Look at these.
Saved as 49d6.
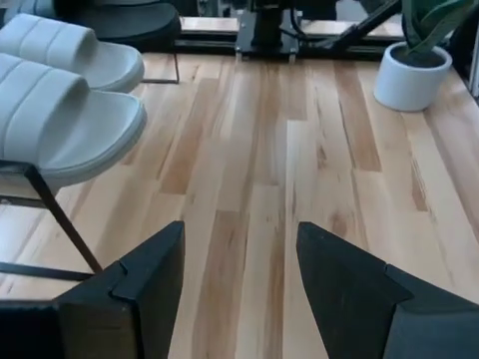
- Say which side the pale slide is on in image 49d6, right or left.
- Left
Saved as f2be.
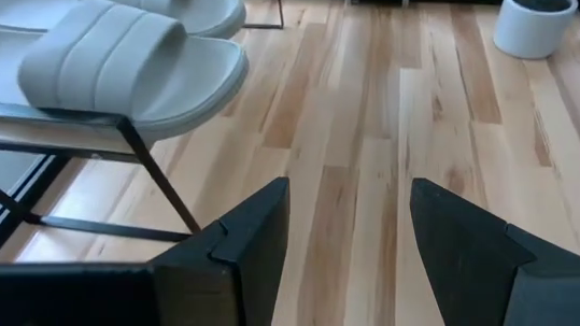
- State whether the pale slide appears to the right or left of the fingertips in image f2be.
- Left
